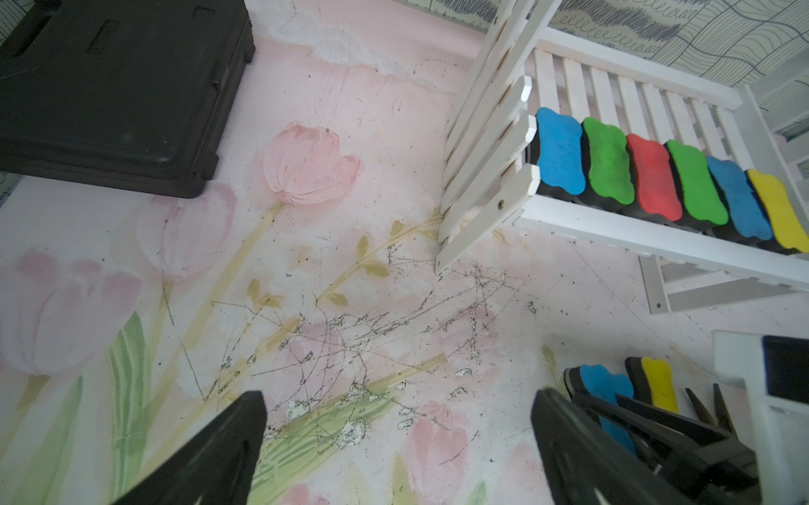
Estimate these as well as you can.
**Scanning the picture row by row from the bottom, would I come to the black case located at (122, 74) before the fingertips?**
no

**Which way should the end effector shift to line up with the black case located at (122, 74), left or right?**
left

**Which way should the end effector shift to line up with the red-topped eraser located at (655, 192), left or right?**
right

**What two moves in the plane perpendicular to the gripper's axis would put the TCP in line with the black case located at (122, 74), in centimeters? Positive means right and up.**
(-24.8, 10.2)

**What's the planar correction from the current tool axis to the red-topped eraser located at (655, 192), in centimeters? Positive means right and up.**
(18.9, 2.7)

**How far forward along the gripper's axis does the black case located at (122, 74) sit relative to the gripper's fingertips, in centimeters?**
22.9

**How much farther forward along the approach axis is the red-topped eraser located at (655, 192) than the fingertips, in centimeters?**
14.1

